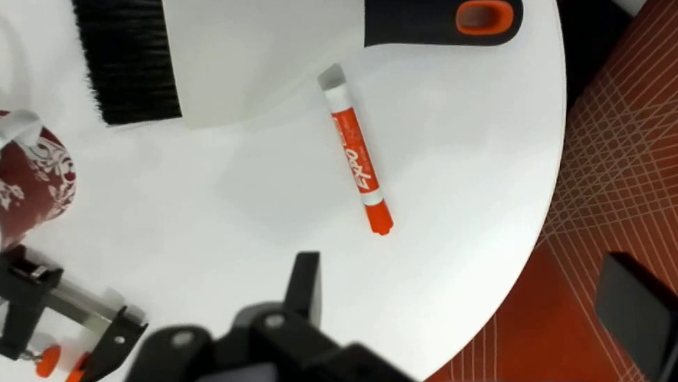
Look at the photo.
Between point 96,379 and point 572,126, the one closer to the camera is point 96,379.
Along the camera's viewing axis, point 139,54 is 34.0 cm out.
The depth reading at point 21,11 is 35.7 cm.
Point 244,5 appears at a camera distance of 31.7 cm.
